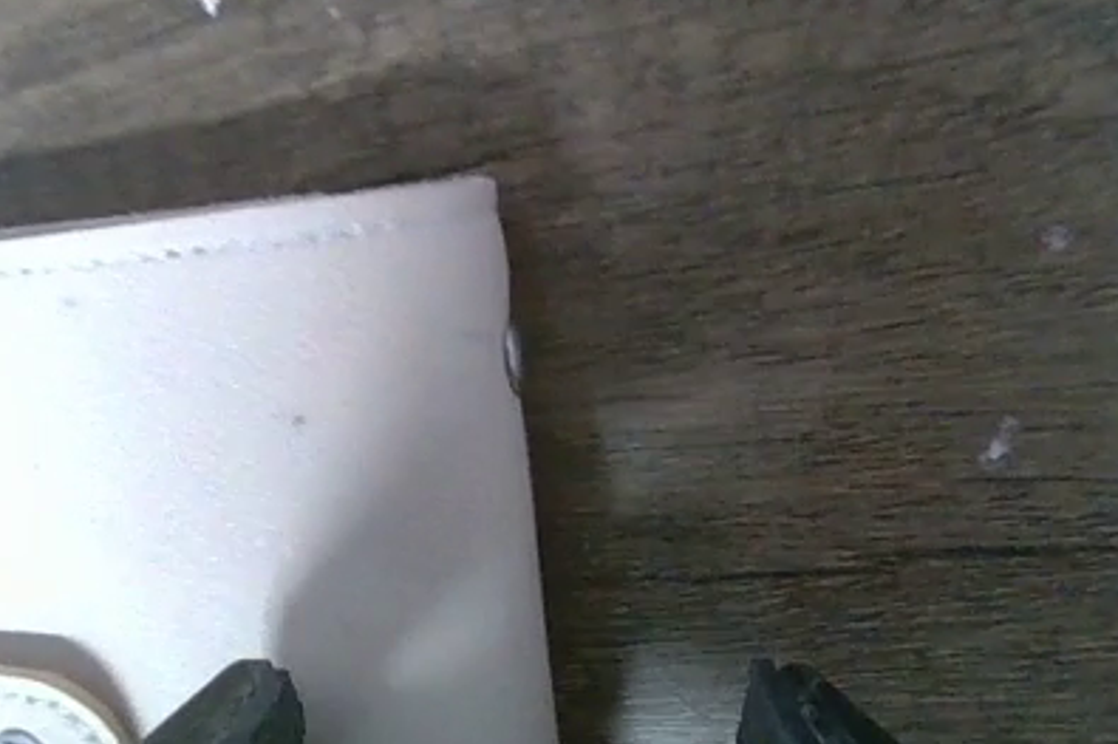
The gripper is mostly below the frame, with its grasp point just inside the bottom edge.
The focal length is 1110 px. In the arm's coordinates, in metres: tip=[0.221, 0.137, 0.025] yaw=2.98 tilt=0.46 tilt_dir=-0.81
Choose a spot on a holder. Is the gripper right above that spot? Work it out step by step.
Holder: at (174, 473)
Where the gripper would land: (532, 715)
Gap right in the image ~ -0.032 m
Gap up in the image ~ 0.020 m
Image right, in the arm's axes = (cos(yaw), sin(yaw)) = (cos(2.98), sin(2.98)) = (-0.987, 0.161)
Image up, in the arm's axes = (-sin(yaw), cos(yaw)) = (-0.161, -0.987)
Move = gap right * image right + gap up * image up = -0.032 * (-0.987, 0.161) + 0.020 * (-0.161, -0.987) = (0.028, -0.025) m
Target = tip + move = (0.221, 0.137) + (0.028, -0.025) = (0.249, 0.112) m
Distance to move = sqrt(0.028**2 + (-0.025)**2) = 0.038 m
Lined up (within 0.02 m)? 0.038 >= 0.02, so no
